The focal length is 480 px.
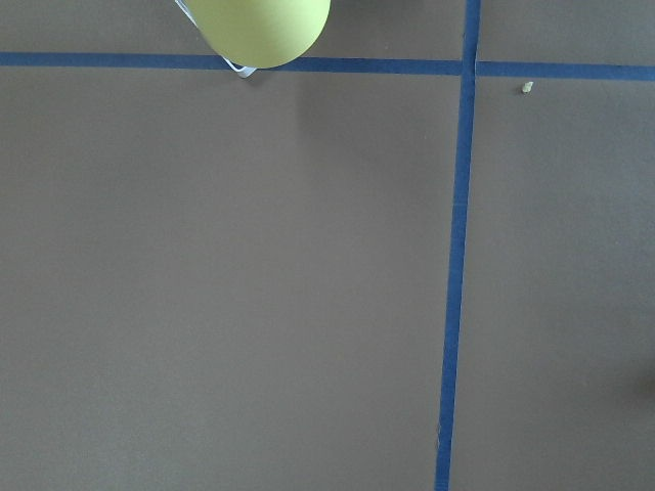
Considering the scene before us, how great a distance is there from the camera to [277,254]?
0.34 meters

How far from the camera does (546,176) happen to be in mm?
323

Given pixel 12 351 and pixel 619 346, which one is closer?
pixel 619 346

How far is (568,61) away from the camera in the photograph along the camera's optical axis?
0.32 m

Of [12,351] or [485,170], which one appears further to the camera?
[12,351]

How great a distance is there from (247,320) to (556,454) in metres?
0.24

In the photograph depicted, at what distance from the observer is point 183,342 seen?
0.35m

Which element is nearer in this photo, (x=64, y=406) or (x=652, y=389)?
(x=652, y=389)

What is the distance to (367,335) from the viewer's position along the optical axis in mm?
339

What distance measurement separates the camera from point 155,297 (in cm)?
34.9

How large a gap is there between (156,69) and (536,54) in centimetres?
26.3

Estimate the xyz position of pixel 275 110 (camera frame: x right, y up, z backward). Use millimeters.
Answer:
(-37, 97, -334)

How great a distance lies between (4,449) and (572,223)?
453 millimetres

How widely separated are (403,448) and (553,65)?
0.931ft

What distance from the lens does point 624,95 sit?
31.6 cm

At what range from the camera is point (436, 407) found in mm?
338

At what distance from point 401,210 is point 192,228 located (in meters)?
0.15

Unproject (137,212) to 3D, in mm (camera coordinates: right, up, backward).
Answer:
(-138, 26, -347)

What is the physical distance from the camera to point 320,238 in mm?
337

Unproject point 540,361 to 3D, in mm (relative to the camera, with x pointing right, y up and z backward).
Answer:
(148, -79, -330)

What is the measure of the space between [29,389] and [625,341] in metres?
0.43
